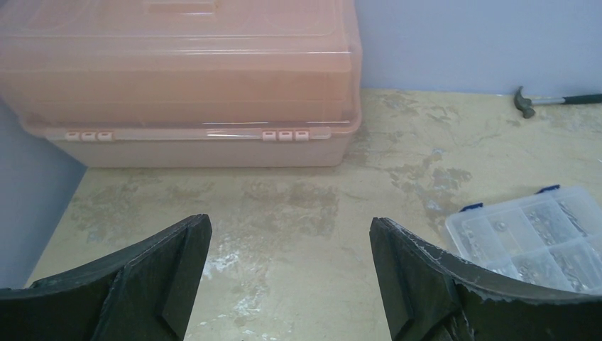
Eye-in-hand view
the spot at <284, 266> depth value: 40 cm
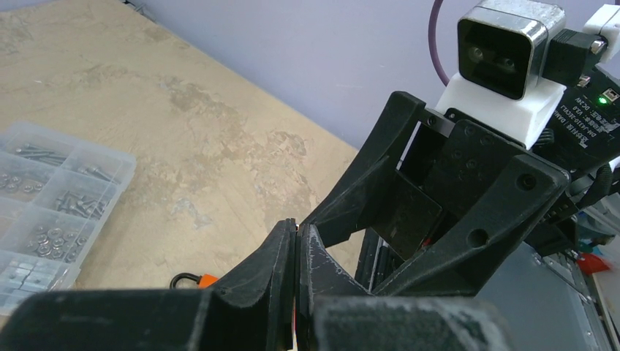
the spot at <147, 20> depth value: 66 cm
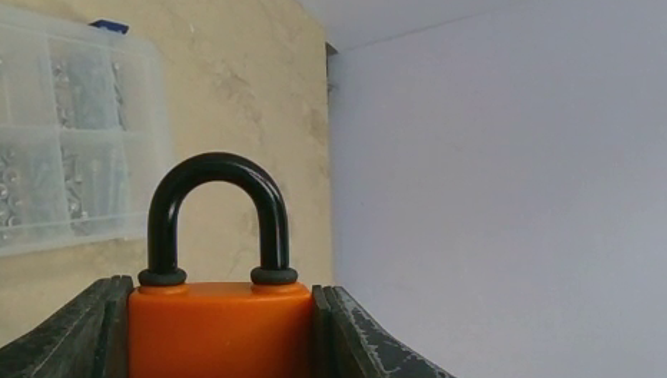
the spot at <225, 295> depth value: 13 cm
